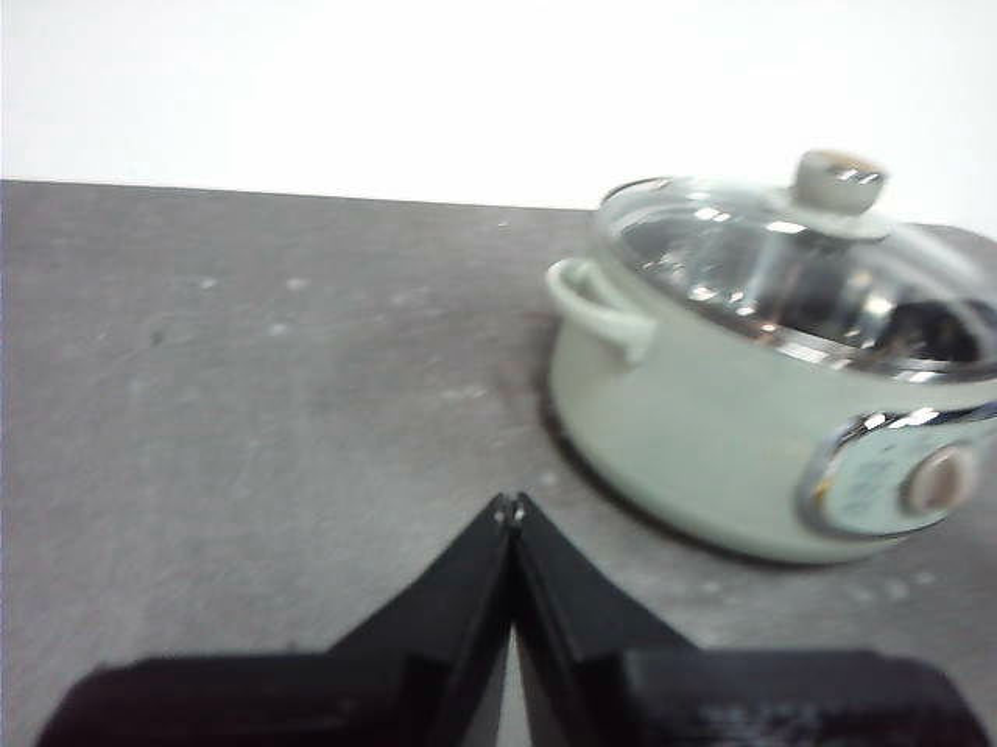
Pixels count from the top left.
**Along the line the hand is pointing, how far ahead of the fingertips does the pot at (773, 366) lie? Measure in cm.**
approx. 18.2 cm

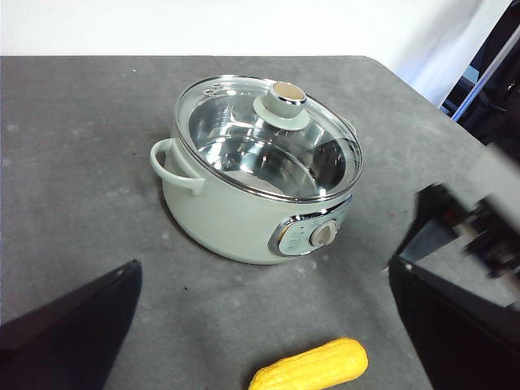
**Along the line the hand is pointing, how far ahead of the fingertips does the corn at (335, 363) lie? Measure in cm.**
approx. 18.1 cm

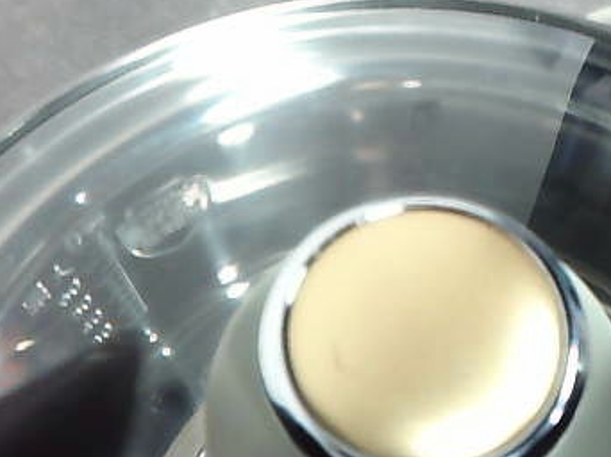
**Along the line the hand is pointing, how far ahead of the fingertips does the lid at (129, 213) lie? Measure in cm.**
approx. 7.1 cm

